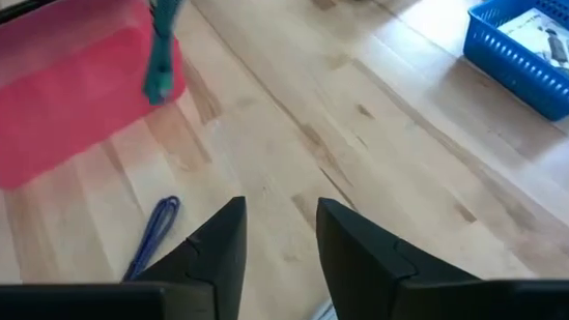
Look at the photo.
(1) Shift needed to aim at the blue bin near (545, 88), excluding any forward motion?
Solution: right 28.0 cm, up 0.3 cm
(2) how far in front of the tool tip is the blue bin near (545, 88), along the approach
Solution: 24.2 cm
